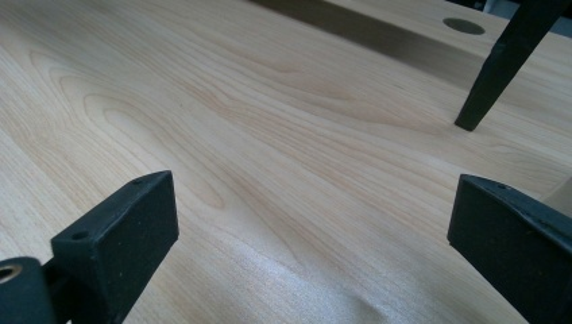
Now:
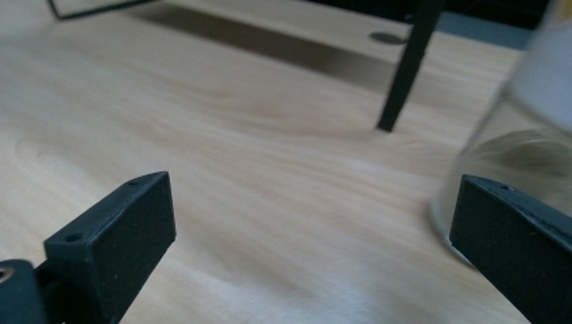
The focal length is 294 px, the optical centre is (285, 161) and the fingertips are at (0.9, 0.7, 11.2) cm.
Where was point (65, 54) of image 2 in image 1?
[131, 10]
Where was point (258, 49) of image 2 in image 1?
[324, 24]
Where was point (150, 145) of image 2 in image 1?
[212, 114]
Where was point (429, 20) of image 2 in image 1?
[542, 20]
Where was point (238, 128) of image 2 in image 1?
[301, 109]
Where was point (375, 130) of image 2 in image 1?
[455, 126]
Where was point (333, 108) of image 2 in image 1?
[406, 97]
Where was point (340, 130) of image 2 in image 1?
[412, 123]
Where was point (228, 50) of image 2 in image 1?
[293, 22]
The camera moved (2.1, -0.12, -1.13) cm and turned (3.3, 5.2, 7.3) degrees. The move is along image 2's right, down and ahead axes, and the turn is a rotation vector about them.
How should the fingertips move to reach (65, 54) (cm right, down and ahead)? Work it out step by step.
Match in image 1: (131, 10)
Lens distortion: small
Without the rotation = (131, 10) rotated by (-3.3, -5.2, -7.3) degrees = (82, 46)
Shift in x = 82 - 65 = 17 px
Pixels from centre = 82 - 285 = -203 px
Depth = (focal length * move right - pixels from centre * move ahead) / shift = (294 * 2.1 - (-203) * (-1.13)) / 17 = (617.4 - 229.39) / 17 = 388.01 / 17 = 22.8 cm
Right of the camera ~ -17.3 cm
Down from the camera ~ -8.4 cm
Offset = (right, down, depth) - fingertips = (-17.3, -8.4, 22.8) - (0.9, 0.7, 11.2) = (-18.2, -9.1, 11.6) cm
Is that point where the fingertips would close? no
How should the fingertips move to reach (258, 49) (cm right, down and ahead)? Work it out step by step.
Match in image 1: (324, 24)
Lens distortion: small
Without the rotation = (324, 24) rotated by (-3.3, -5.2, -7.3) degrees = (280, 43)
Shift in x = 280 - 258 = 22 px
Pixels from centre = 280 - 285 = -5 px
Depth = (focal length * move right - pixels from centre * move ahead) / shift = (294 * 2.1 - (-5) * (-1.13)) / 22 = (617.4 - 5.65) / 22 = 611.75 / 22 = 27.8 cm
Right of the camera = (x - centre x) * depth / focal length = (258 - 285) * 27.8 / 294 = -2.6 cm
Down from the camera = (y - centre y) * depth / focal length = (49 - 161) * 27.8 / 294 = -10.6 cm
Offset = (right, down, depth) - fingertips = (-2.6, -10.6, 27.8) - (0.9, 0.7, 11.2) = (-3.5, -11.3, 16.6) cm
Is that point where the fingertips would close? no
